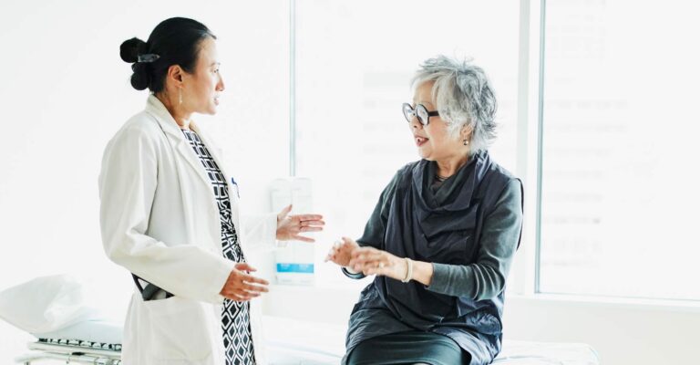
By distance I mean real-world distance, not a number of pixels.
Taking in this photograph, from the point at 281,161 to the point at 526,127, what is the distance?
152cm

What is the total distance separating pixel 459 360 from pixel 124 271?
152cm

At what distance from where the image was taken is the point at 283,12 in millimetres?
4445

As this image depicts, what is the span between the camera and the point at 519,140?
151 inches

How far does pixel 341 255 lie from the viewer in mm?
1986

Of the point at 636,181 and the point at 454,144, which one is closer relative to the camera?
the point at 454,144

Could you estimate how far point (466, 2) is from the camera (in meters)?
4.14

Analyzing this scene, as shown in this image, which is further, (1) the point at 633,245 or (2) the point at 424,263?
(1) the point at 633,245

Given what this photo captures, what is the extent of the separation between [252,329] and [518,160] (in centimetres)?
225

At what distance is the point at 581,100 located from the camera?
3.96 metres

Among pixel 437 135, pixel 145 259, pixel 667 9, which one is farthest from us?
pixel 667 9

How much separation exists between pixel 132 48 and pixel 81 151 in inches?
35.4

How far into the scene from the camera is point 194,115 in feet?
11.4

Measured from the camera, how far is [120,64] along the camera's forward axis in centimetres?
287

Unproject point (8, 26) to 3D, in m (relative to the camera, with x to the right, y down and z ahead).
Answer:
(-1.10, -0.51, 2.34)

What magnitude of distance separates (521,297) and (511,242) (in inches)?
71.4

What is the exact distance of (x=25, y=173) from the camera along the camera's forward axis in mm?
2406

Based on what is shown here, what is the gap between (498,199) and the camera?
2.09 meters

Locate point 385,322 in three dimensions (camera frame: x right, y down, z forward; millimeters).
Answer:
(104, 415, 2141)

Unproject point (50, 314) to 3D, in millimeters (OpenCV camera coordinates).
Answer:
(-888, 390, 2141)

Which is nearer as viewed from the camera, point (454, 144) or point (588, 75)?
point (454, 144)

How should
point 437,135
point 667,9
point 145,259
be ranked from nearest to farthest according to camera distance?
1. point 145,259
2. point 437,135
3. point 667,9

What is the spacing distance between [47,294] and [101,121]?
0.81 metres
